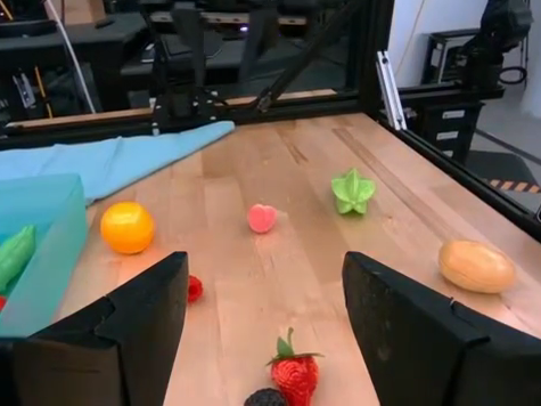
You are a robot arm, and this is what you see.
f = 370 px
**Moving straight from the camera at a steady speed, which of the green calyx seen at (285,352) or the orange fruit seen at (125,225) would be reached sooner?**
The green calyx.

**If you counted objects on each side of the photo's vertical midline, which side's count, left or right, would include the orange fruit seen at (125,225)?**
Left.

**If this photo were turned upside down, which would then appear lower in it: the green calyx or the orange fruit seen at (125,225)?**
The orange fruit.

**Which edge of the photo, right or left, is the orange fruit seen at (125,225) nearer to?**
Left.

